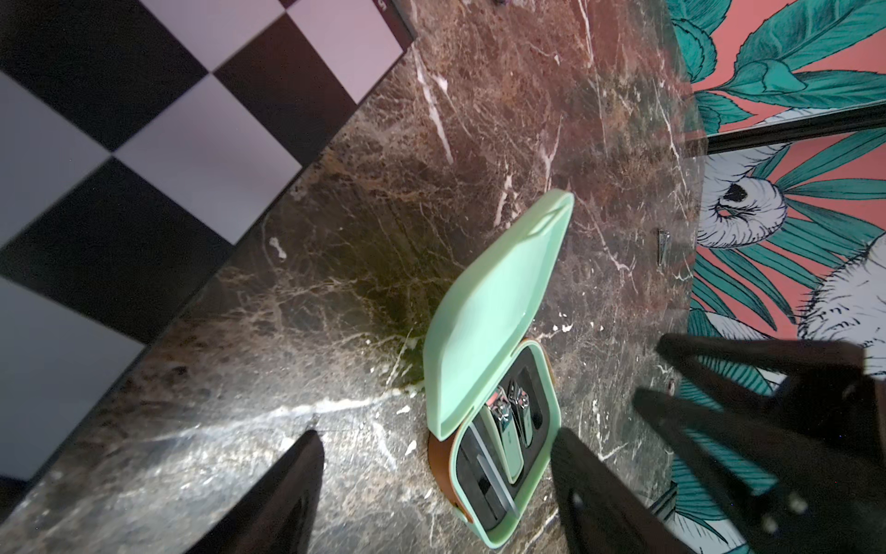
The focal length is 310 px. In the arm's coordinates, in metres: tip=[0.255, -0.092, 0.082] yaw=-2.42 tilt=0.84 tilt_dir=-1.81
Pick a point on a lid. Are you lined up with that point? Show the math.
Lid: at (527, 255)
Spot straight below the gripper: (338, 381)
Gap right in the picture ≈ 0.049 m
Gap up in the picture ≈ 0.054 m
Picture right, in the arm's axes = (cos(yaw), sin(yaw)) = (cos(-2.42), sin(-2.42)) = (-0.751, -0.661)
Picture up, in the arm's axes = (-sin(yaw), cos(yaw)) = (0.661, -0.751)
Move = gap right * picture right + gap up * picture up = 0.049 * (-0.751, -0.661) + 0.054 * (0.661, -0.751) = (-0.001, -0.073) m
New position = tip + move = (0.255, -0.092) + (-0.001, -0.073) = (0.254, -0.165) m
Distance to move = sqrt((-0.001)^2 + (-0.073)^2) = 0.073 m
Lined up (within 0.02 m)? 0.073 >= 0.02, so no
